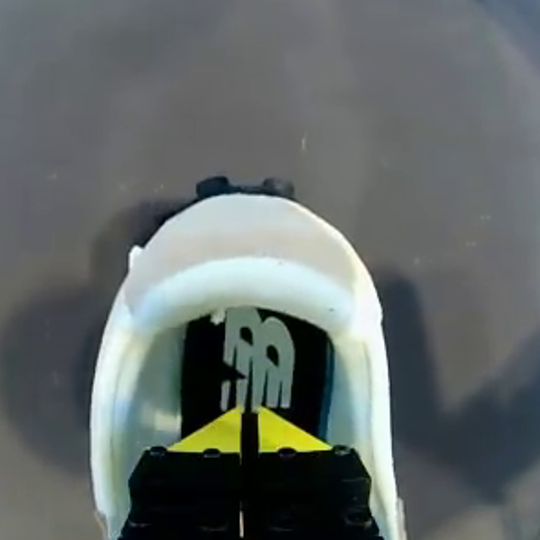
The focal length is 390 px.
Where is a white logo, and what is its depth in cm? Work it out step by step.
Position in the image: (260, 348)
Edge pixels: (225, 358), (294, 362)
Apparent size = √((294 - 225)² + (362 - 358)²) = 69 px
True size ≈ 2.5 cm
Depth = focal length × true size / apparent size = 390 × 2.5 / 69 = 14.1 cm
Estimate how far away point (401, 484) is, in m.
0.184
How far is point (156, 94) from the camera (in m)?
0.182
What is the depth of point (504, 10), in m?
0.209
